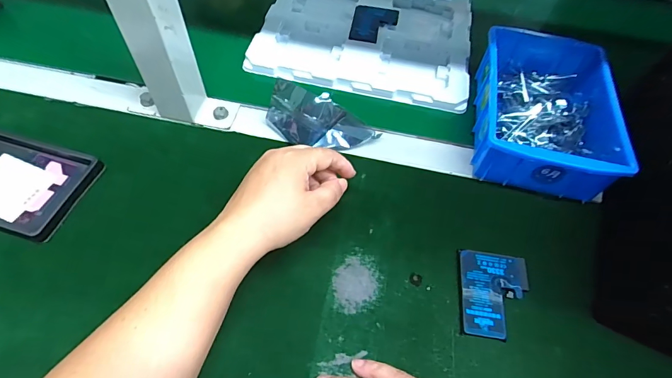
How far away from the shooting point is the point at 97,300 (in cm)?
32.3

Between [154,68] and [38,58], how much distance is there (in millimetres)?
304

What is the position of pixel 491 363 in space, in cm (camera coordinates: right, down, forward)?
(12.3, 13.9, 30.2)

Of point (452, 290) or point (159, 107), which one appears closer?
point (452, 290)

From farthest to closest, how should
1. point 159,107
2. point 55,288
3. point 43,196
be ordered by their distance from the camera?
point 159,107
point 43,196
point 55,288

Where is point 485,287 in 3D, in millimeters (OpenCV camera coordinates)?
(131, 86, 334)

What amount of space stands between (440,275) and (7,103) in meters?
0.500

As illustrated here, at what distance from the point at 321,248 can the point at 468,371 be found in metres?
0.155

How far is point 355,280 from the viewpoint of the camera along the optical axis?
0.336 metres

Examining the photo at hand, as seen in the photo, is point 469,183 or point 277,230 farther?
point 469,183

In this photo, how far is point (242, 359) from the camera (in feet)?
0.967

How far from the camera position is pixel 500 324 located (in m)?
0.316

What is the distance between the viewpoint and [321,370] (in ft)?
0.965

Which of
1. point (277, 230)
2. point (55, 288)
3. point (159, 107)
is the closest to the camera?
point (277, 230)

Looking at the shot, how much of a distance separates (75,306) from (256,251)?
0.173m

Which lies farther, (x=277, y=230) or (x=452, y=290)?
(x=452, y=290)

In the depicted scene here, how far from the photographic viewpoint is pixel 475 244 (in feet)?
1.185

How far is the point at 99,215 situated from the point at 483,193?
0.381 meters

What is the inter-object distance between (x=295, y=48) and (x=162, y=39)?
0.199 meters

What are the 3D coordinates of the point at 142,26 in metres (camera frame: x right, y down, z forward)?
(-0.164, -0.139, 0.324)

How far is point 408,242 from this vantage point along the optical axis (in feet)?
1.181

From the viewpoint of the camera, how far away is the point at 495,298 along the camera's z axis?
328 millimetres

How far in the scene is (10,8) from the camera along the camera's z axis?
51.5cm
